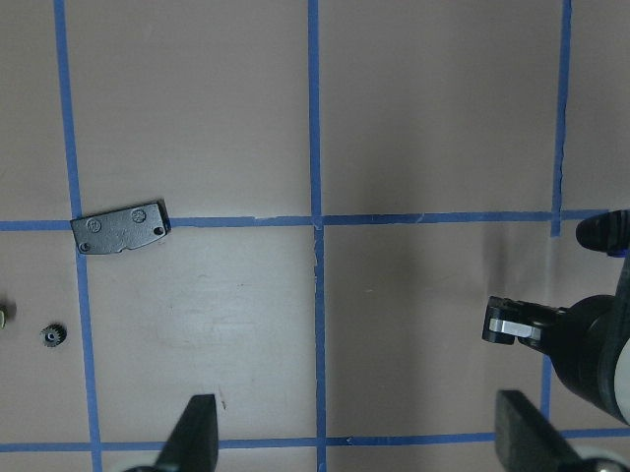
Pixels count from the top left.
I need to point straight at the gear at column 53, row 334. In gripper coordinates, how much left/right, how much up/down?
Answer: Move 28.1 centimetres to the left and 7.4 centimetres down.
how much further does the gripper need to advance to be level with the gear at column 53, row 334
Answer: Estimated 29.1 centimetres.
